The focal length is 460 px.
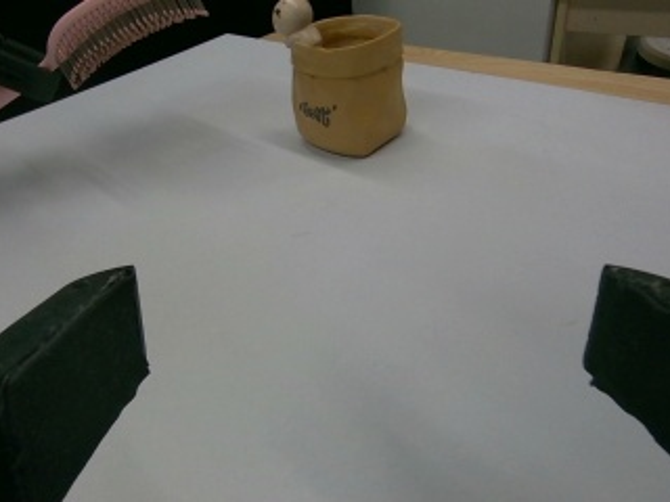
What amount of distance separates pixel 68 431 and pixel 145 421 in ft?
0.435

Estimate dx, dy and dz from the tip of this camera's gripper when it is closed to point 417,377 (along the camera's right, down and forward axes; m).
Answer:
(0.028, 0.045, 0.072)

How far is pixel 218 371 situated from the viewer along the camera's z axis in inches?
7.91

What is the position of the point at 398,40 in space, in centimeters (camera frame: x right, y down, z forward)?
(4.1, -13.6, 29.3)

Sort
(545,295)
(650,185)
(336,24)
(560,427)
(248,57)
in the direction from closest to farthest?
1. (560,427)
2. (545,295)
3. (650,185)
4. (336,24)
5. (248,57)

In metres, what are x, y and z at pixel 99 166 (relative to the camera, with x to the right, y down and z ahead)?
(-0.201, -0.072, 0.381)

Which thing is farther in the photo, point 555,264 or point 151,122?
point 151,122

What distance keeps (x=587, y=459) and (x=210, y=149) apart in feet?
1.074

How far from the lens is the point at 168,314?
23.3cm

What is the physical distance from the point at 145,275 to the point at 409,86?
0.282 metres

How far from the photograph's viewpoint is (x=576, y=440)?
0.158 metres

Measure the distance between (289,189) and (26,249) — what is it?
182 mm

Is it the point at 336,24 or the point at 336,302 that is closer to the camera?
the point at 336,302

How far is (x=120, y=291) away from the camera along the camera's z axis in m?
0.080

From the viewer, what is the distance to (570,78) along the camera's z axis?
1.389 ft

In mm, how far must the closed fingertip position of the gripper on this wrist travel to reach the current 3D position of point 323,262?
135

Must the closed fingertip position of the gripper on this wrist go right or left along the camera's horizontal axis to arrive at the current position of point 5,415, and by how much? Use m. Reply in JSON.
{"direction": "left", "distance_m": 0.047}

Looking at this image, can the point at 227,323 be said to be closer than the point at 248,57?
Yes

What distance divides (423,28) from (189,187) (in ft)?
4.728

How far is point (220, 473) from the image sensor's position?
0.165 metres

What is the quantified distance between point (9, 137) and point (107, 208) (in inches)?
9.65

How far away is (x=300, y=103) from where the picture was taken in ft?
1.065

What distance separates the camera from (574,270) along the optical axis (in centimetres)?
21.7

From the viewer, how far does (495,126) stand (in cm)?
33.4

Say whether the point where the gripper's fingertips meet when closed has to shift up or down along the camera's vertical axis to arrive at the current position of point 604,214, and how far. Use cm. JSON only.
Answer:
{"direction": "up", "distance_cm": 2.6}

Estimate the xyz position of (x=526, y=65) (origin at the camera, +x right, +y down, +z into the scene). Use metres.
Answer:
(0.192, -0.187, 0.461)

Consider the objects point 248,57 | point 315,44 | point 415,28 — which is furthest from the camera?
point 415,28
